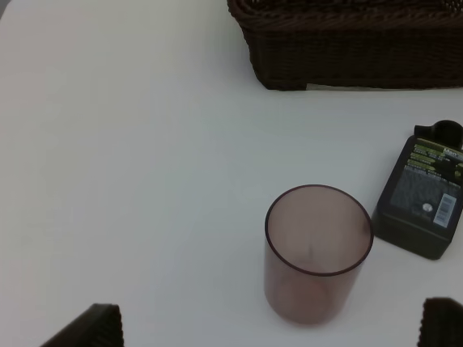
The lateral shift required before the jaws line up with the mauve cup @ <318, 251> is 1.7 in right.
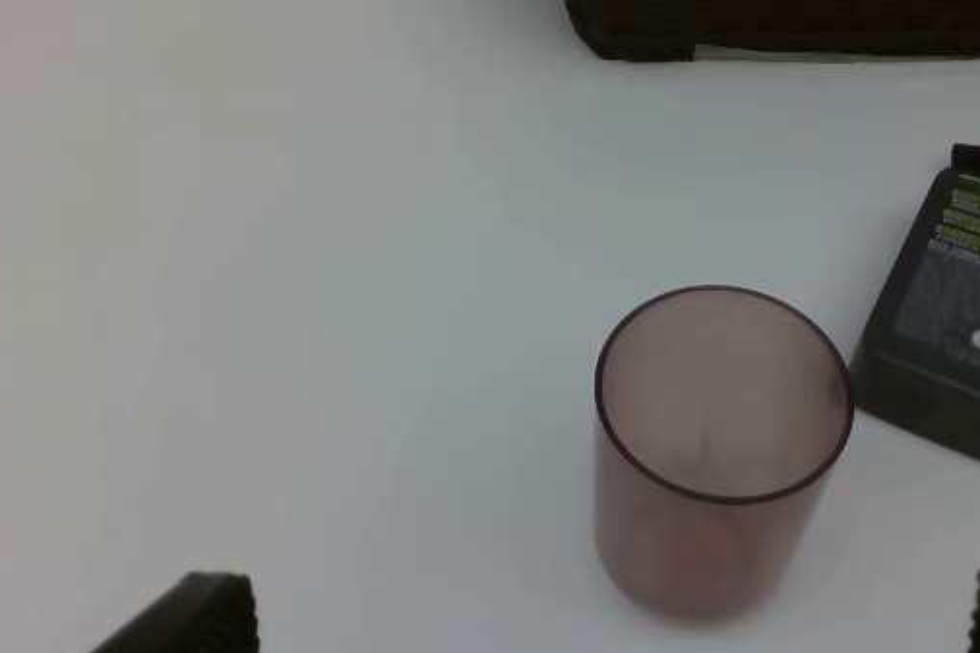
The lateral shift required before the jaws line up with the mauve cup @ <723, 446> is 1.7 in right.
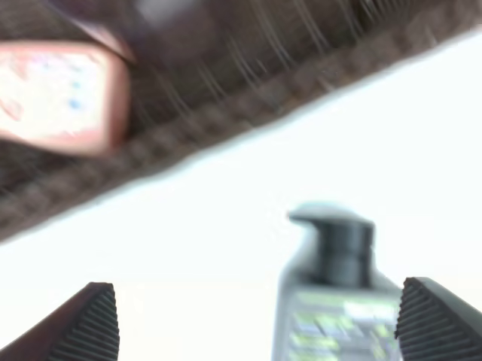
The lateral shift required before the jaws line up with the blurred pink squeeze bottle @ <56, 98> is 3.4 in left.
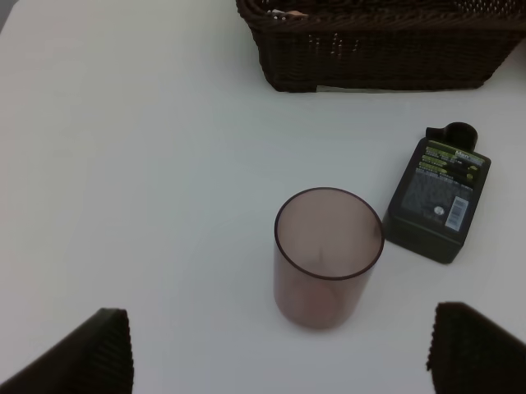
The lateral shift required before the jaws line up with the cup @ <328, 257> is 1.7 in right.
